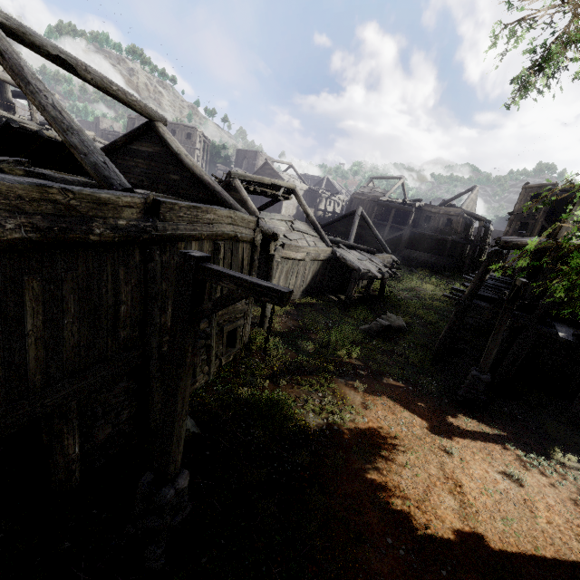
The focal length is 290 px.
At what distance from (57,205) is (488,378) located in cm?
1241

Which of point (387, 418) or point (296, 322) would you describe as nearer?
point (387, 418)

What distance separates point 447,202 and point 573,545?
3634 cm

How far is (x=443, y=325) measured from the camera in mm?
16766

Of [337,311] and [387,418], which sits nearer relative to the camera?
[387,418]

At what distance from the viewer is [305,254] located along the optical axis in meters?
16.8

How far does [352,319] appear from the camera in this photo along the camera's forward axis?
53.1 ft

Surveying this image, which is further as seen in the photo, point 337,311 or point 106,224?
point 337,311

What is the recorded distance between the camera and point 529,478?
764 centimetres

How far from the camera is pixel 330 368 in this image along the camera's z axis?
10930mm

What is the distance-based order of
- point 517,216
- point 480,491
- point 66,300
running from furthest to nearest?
point 517,216
point 480,491
point 66,300

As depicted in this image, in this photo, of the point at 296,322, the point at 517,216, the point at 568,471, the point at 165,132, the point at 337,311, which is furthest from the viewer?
the point at 517,216

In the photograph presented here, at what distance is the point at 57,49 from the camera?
723 centimetres

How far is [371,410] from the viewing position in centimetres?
909

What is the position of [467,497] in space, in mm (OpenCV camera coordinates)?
(4141, 4839, 6777)

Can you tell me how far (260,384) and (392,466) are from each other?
4.24 metres

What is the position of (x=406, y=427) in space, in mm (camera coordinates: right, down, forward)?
(3482, 4106, 8672)

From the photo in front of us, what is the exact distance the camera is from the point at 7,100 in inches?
827

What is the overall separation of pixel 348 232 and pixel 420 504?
24069 millimetres

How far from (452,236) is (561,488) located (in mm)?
28263

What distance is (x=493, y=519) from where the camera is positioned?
251 inches

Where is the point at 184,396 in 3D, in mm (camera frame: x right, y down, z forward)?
(-1519, 1532, 4172)

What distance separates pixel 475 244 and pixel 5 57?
35597 millimetres
